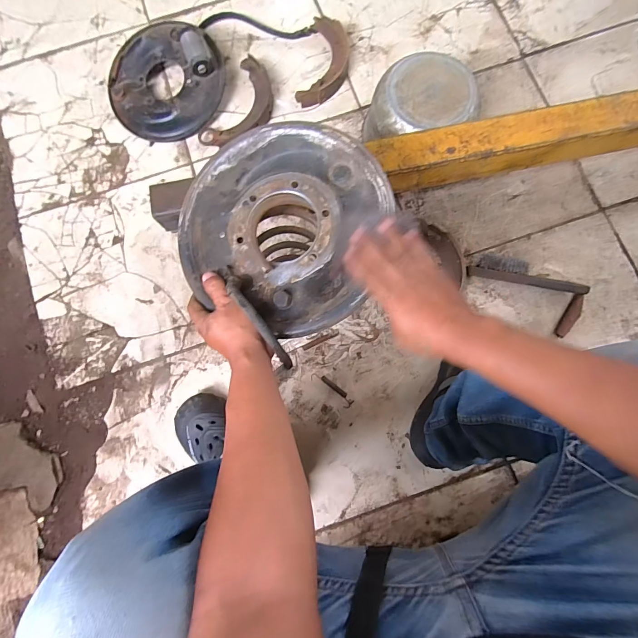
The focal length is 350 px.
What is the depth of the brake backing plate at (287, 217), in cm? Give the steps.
Opposite edges: (179, 214), (394, 214)
Physical size across the line of sight ≈ 26.8 cm
Size in the image = 394 - 179 = 215 px
Distance from the camera = focal length * physical size / size in the image = 350 * 26.8 / 215 = 43.6 cm
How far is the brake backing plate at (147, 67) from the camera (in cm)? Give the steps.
Opposite edges: (166, 21), (166, 142)
Physical size across the line of sight ≈ 26.9 cm
Size in the image = 142 - 21 = 121 px
Distance from the camera = focal length * physical size / size in the image = 350 * 26.9 / 121 = 77.8 cm
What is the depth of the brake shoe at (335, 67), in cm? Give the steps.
Opposite edges: (327, 17), (305, 108)
Physical size across the line of sight ≈ 21.4 cm
Size in the image = sqrt((327 - 305)^2 + (108 - 17)^2) = 94 px
Distance from the camera = focal length * physical size / size in the image = 350 * 21.4 / 94 = 79.7 cm
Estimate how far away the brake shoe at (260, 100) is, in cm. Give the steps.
Opposite edges: (258, 60), (208, 146)
Physical size across the line of sight ≈ 22.5 cm
Size in the image = sqrt((258 - 208)^2 + (146 - 60)^2) = 99 px
Distance from the camera = focal length * physical size / size in the image = 350 * 22.5 / 99 = 79.5 cm
